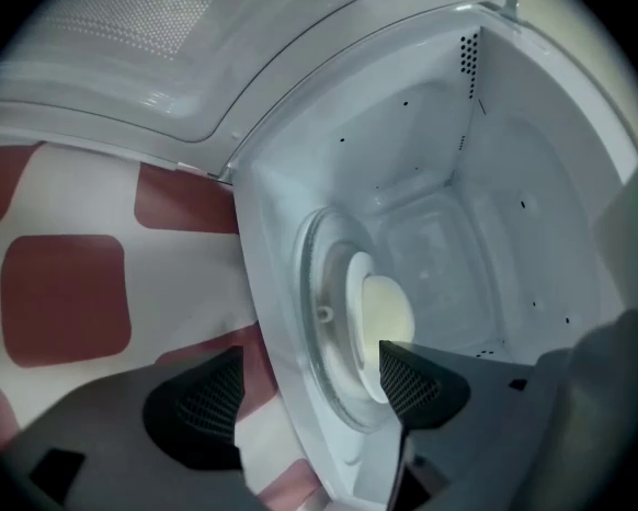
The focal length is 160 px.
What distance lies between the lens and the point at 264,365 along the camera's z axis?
10.7 cm

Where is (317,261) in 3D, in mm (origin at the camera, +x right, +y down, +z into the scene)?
(-1, 5, 123)

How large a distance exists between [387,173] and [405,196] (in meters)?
0.076

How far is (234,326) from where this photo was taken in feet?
0.336

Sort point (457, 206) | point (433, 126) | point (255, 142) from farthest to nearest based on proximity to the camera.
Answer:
point (457, 206) → point (433, 126) → point (255, 142)

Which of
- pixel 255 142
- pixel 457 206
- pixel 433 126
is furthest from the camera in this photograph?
pixel 457 206

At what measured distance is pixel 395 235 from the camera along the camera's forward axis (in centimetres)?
29.4

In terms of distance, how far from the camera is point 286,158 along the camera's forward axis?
115mm

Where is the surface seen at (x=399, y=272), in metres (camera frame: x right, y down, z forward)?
(0.147, 0.030, 0.286)

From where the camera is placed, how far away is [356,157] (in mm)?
153

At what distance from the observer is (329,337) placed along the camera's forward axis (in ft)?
0.351

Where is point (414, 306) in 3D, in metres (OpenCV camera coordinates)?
(0.170, 0.089, 0.265)

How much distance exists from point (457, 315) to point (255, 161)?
1.127 feet

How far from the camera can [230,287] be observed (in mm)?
111

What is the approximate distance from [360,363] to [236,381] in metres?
0.082

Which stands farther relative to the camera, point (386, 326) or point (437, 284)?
point (437, 284)

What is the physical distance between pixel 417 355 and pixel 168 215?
0.168 m

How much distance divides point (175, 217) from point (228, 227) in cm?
4.3

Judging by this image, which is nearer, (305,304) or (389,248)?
(305,304)

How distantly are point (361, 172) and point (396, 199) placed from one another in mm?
113

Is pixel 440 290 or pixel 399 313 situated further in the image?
pixel 440 290

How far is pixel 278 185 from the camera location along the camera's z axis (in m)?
0.123

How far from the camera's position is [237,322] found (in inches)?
4.14
